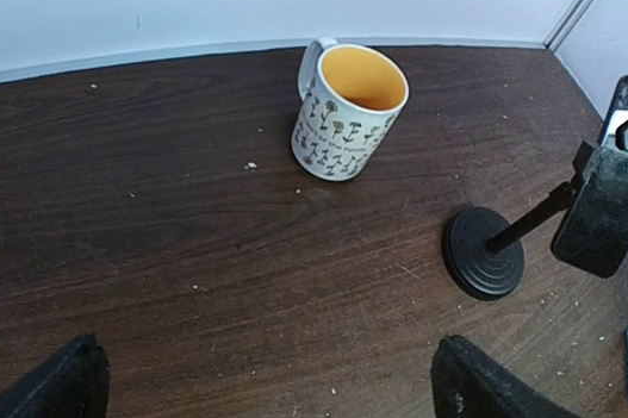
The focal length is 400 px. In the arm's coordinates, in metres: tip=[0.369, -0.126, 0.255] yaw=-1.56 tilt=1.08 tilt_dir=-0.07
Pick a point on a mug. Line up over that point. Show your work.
Mug: pixel (353, 87)
Going straight down, the gripper lands at: (222, 398)
Error right in the picture: about 0.109 m
Error up in the picture: about 0.283 m
Picture right, in the arm's axes = (cos(yaw), sin(yaw)) = (cos(-1.56), sin(-1.56)) = (0.011, -1.000)
Picture up, in the arm's axes = (-sin(yaw), cos(yaw)) = (1.000, 0.011)
Move = error right * picture right + error up * picture up = 0.109 * (0.011, -1.000) + 0.283 * (1.000, 0.011) = (0.284, -0.106) m
Target = tip + move = (0.369, -0.126) + (0.284, -0.106) = (0.653, -0.232) m
Length of the move = sqrt(0.284^2 + (-0.106)^2) = 0.303 m
Already lined up (within 0.02 m)? 0.303 >= 0.02, so no
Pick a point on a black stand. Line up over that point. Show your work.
Black stand: pixel (483, 250)
Going straight down, the gripper lands at: (222, 398)
Error right in the picture: about 0.270 m
Error up in the picture: about 0.138 m
Picture right, in the arm's axes = (cos(yaw), sin(yaw)) = (cos(-1.56), sin(-1.56)) = (0.011, -1.000)
Picture up, in the arm's axes = (-sin(yaw), cos(yaw)) = (1.000, 0.011)
Move = error right * picture right + error up * picture up = 0.270 * (0.011, -1.000) + 0.138 * (1.000, 0.011) = (0.141, -0.268) m
Target = tip + move = (0.369, -0.126) + (0.141, -0.268) = (0.510, -0.394) m
Length of the move = sqrt(0.141^2 + (-0.268)^2) = 0.303 m
Already lined up (within 0.02 m)? 0.303 >= 0.02, so no
